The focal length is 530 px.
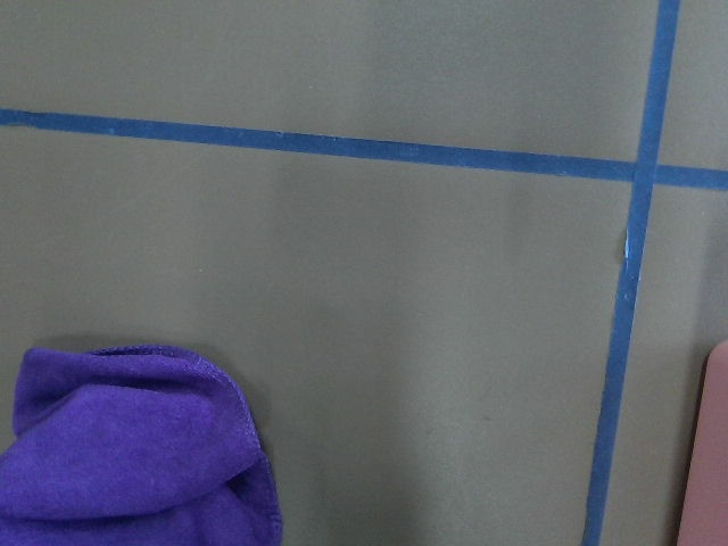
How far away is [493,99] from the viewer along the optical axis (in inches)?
10.76

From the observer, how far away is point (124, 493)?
0.251 meters

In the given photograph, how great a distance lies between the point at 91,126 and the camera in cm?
29.8

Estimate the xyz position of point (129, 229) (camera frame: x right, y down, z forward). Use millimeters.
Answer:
(-135, -24, 301)

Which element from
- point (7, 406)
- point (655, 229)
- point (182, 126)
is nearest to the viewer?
point (655, 229)

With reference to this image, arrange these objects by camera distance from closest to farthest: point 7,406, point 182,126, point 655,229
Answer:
point 655,229, point 182,126, point 7,406

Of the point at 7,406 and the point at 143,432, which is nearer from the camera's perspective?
the point at 143,432

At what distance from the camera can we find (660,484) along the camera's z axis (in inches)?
11.00

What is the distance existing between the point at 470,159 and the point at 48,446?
25.7 centimetres

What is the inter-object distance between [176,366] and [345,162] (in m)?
0.144

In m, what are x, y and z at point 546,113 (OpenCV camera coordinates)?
(0.093, -0.081, 0.271)

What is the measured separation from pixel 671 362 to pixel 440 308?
0.122 metres

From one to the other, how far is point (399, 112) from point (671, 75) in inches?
5.40

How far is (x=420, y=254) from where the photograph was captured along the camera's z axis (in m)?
0.284

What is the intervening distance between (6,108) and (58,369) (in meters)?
0.154

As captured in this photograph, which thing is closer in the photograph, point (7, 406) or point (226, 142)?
point (226, 142)

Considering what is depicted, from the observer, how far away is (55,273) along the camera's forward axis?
308 mm

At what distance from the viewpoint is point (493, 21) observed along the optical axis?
270 millimetres

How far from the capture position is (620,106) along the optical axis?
26.7 centimetres

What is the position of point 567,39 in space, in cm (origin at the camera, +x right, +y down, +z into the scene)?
(10.2, -11.8, 26.7)

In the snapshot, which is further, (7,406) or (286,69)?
(7,406)

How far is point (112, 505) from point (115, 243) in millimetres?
140

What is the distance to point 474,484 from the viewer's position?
0.290 metres
